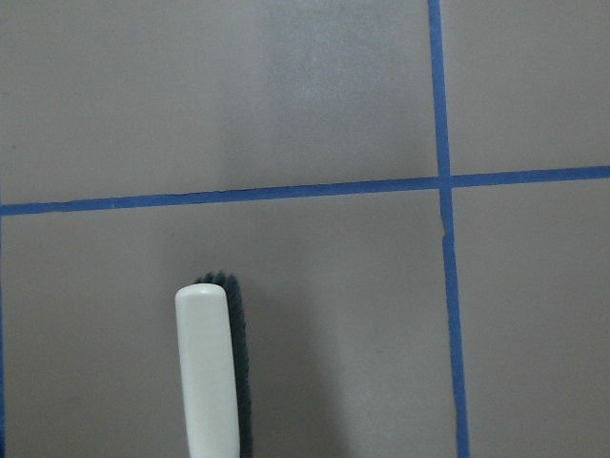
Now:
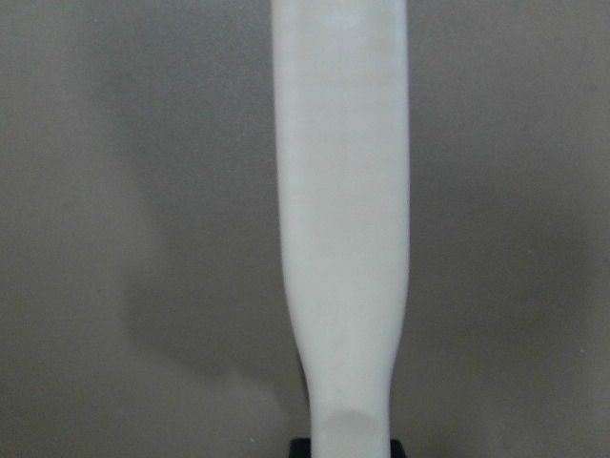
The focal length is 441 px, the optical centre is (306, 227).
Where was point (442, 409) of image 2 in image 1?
out of view
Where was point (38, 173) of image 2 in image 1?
[106, 361]
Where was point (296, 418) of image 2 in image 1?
out of view
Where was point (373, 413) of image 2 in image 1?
out of view
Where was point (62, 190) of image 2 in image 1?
[116, 371]
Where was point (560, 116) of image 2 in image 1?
[363, 364]
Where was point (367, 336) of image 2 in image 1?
out of view
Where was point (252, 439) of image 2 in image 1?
out of view
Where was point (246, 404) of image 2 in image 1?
out of view
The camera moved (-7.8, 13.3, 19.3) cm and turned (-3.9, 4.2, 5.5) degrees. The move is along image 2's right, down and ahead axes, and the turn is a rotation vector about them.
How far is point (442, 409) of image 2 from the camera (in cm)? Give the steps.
Match in image 1: out of view, so can't triangulate
Estimated depth ~ 19.3 cm
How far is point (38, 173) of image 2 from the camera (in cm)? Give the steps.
Match in image 1: (106, 361)
Lens distortion: small
Corrected for the turn = (106, 361) rotated by (3.9, -4.2, -5.5) degrees = (83, 353)
Shift in y = 353 - 173 = 180 px
Pixels from centre = 353 - 227 = 126 px
Depth = (focal length * move down - pixels from centre * move ahead) / shift = (441 * 13.3 - 126 * 19.3) / 180 = (5865.3 - 2431.8) / 180 = 3433.5 / 180 = 19.1 cm
